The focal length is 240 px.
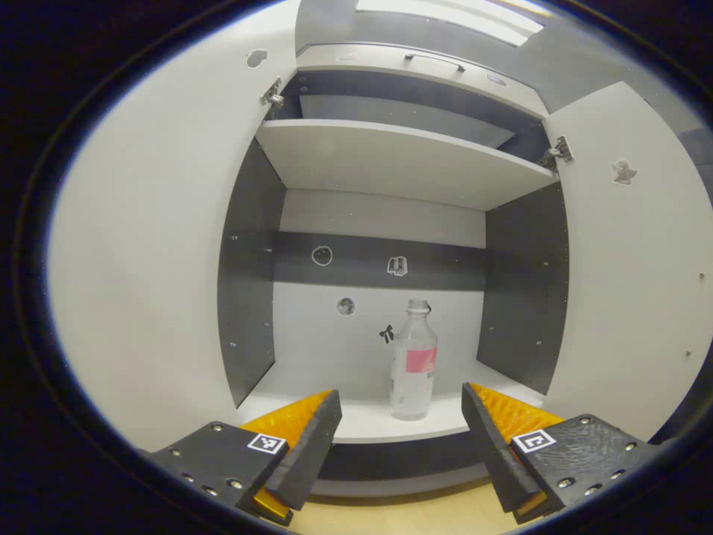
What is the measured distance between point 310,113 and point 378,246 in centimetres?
39.1

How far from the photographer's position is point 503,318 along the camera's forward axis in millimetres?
444

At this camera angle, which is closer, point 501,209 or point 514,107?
point 514,107

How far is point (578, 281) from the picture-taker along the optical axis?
241 mm

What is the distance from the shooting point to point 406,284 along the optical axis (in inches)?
20.50

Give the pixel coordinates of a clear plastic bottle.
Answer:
[413, 368]

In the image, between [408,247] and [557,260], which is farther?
[408,247]

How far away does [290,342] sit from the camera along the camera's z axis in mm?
506

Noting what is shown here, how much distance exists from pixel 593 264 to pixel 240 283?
20.70 inches

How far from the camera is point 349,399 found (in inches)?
13.84

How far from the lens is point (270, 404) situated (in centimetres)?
29.8

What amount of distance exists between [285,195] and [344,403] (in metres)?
0.506

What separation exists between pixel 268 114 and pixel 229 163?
0.432ft

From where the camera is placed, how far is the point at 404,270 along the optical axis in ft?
1.715

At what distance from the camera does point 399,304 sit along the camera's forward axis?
51.7 cm

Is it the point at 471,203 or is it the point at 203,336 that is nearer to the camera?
the point at 203,336

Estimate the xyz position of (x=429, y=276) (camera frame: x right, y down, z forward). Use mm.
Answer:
(167, 22, 524)

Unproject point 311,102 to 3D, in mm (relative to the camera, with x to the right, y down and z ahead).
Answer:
(-114, -392, 380)
